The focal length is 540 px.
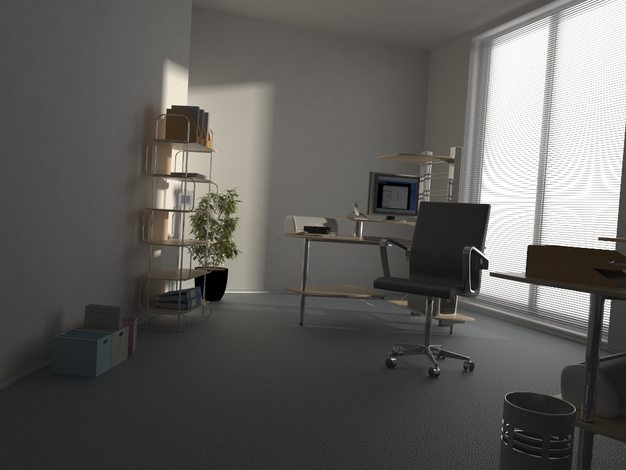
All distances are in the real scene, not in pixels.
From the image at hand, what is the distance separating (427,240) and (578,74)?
2.30 m

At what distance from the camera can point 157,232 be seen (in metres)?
4.23

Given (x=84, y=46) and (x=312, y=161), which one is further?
(x=312, y=161)

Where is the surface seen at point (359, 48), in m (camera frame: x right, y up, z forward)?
(0.55, 2.18, 6.33)

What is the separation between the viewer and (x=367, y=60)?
6373 mm

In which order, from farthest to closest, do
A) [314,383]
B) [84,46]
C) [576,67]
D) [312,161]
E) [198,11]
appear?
[312,161] → [198,11] → [576,67] → [84,46] → [314,383]

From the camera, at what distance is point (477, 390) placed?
2.98m

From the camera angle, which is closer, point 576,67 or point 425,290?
point 425,290

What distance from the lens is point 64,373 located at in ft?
9.30

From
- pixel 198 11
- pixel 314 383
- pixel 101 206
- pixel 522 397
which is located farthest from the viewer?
pixel 198 11

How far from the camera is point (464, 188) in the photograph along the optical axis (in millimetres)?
6009

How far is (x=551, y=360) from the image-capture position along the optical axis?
3.75 metres

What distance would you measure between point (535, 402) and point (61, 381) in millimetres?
2205

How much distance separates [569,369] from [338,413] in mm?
1040

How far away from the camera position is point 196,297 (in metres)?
4.25

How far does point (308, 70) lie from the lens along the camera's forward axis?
6.12 m

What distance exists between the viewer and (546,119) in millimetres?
4963

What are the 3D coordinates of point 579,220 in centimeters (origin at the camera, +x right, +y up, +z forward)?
(231, 12, 469)

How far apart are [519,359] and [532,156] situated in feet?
7.63

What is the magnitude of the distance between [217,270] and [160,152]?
1526mm

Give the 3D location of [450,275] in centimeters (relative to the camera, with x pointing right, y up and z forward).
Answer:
(90, -26, 355)

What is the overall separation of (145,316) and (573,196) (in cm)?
377

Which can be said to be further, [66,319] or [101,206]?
[101,206]
